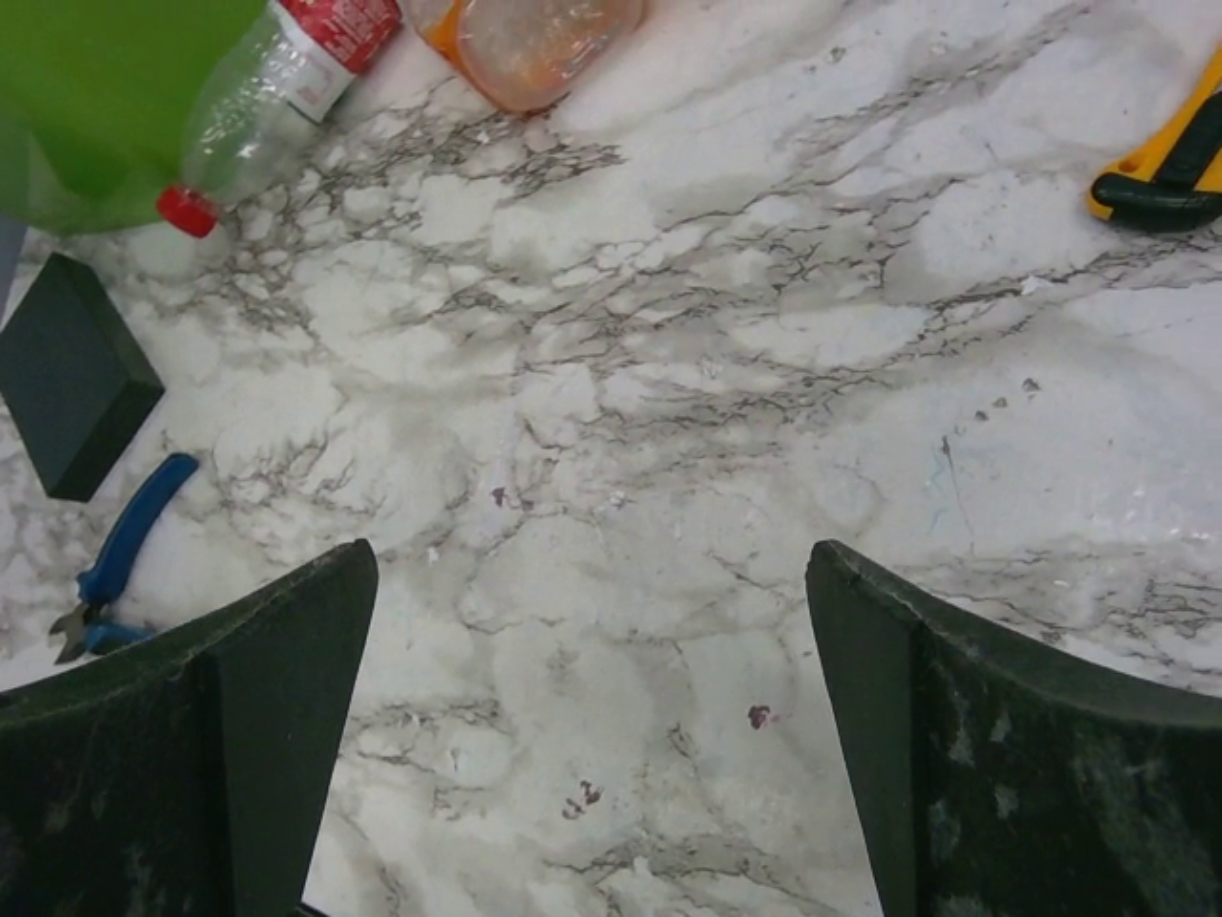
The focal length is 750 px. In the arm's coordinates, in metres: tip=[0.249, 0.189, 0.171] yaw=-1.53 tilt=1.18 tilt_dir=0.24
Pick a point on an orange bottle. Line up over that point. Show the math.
Orange bottle: pixel (520, 48)
Where the gripper would land: (786, 609)
Error right in the image ≈ -0.093 m
Error up in the image ≈ 0.260 m
Image right, in the arm's axes = (cos(yaw), sin(yaw)) = (cos(-1.53), sin(-1.53)) = (0.041, -0.999)
Image up, in the arm's axes = (-sin(yaw), cos(yaw)) = (0.999, 0.041)
Move = error right × image right + error up × image up = -0.093 × (0.041, -0.999) + 0.260 × (0.999, 0.041) = (0.256, 0.104) m
New position = tip + move = (0.249, 0.189) + (0.256, 0.104) = (0.505, 0.293) m
Length of the move = √(0.256² + 0.104²) = 0.276 m
Already lined up (within 0.02 m)? 0.276 ≥ 0.02, so no
